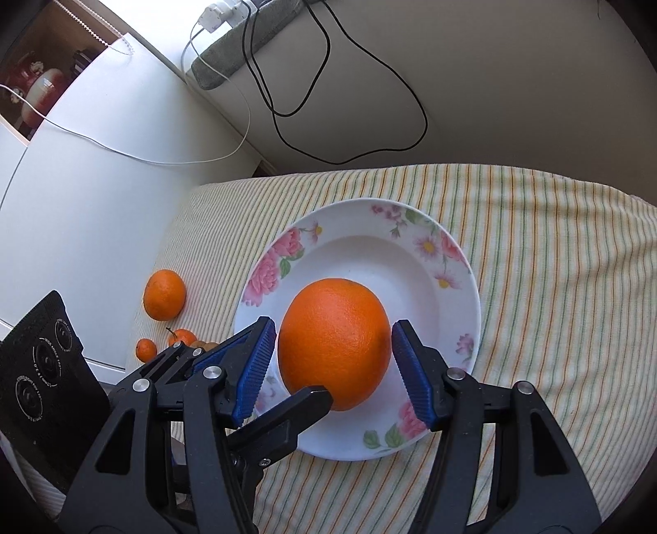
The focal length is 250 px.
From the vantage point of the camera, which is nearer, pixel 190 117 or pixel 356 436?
pixel 356 436

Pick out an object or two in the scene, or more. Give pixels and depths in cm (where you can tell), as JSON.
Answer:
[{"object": "flowered plate", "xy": [472, 296], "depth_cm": 11.6}, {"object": "big orange", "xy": [335, 341], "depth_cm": 10.7}, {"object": "striped tabletop", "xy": [554, 246]}]

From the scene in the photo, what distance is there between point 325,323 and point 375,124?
1.266 ft

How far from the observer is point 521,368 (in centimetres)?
10.8

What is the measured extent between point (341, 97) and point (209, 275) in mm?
336

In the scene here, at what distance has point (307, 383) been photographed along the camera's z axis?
0.105 metres

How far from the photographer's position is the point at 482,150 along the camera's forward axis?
0.336m

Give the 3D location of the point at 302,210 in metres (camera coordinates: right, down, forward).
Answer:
(-0.028, -0.050, 0.254)

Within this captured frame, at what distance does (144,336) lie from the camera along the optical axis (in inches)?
13.41

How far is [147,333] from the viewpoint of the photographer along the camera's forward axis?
0.337m

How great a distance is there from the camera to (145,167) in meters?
0.377

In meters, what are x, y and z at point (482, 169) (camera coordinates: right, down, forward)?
(0.124, -0.073, 0.169)

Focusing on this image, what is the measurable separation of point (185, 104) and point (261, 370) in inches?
22.46

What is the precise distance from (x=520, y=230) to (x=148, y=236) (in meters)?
0.567

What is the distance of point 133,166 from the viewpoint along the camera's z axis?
35.4cm

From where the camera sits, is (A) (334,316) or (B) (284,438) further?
(A) (334,316)

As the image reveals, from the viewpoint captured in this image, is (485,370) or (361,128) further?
(361,128)

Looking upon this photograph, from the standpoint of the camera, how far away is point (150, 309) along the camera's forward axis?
0.892 feet
